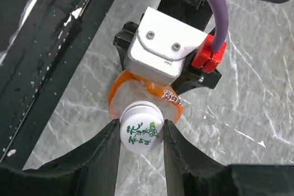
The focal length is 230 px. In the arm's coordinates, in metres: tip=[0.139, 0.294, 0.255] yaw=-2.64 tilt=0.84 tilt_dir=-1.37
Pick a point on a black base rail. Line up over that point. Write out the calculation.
Black base rail: at (25, 47)
Spot straight below the gripper: (141, 125)
Gap right in the picture ≈ -0.115 m
Gap up in the picture ≈ 0.078 m
Picture right, in the arm's axes = (cos(yaw), sin(yaw)) = (cos(-2.64), sin(-2.64)) = (-0.877, -0.481)
Picture up, in the arm's axes = (-sin(yaw), cos(yaw)) = (0.481, -0.877)
Move = gap right · picture right + gap up · picture up = -0.115 · (-0.877, -0.481) + 0.078 · (0.481, -0.877) = (0.138, -0.013) m
New position = tip + move = (0.139, 0.294) + (0.138, -0.013) = (0.277, 0.281) m
Distance to move = √(0.138² + (-0.013)²) = 0.139 m
Lined up before the move (within 0.02 m)? 0.139 ≥ 0.02, so no
